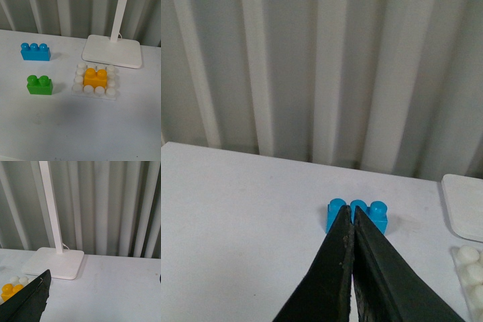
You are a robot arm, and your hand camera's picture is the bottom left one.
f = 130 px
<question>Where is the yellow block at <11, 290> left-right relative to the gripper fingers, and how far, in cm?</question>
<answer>25.5 cm to the left, more or less.</answer>
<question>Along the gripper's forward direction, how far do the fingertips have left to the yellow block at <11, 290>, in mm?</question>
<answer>201 mm ahead.</answer>
